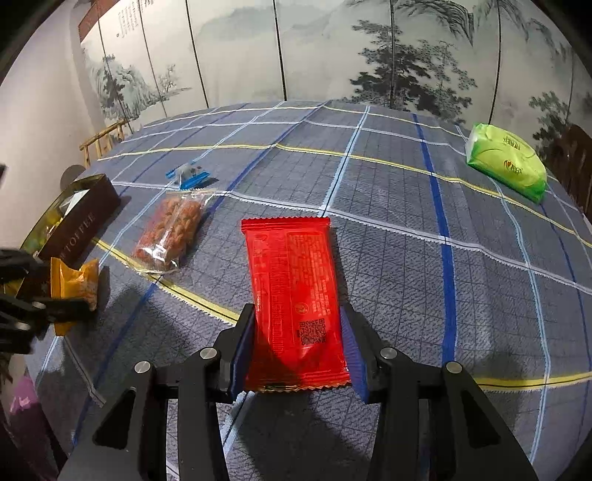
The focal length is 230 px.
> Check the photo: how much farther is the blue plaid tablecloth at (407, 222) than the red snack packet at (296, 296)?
54 mm
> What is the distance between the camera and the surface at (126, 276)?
161 mm
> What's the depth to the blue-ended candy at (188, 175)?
232 mm
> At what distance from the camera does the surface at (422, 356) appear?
105 mm
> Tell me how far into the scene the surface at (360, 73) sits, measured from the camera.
709 mm
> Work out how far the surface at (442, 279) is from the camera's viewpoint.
135 mm
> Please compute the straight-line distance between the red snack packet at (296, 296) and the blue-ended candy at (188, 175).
201 mm
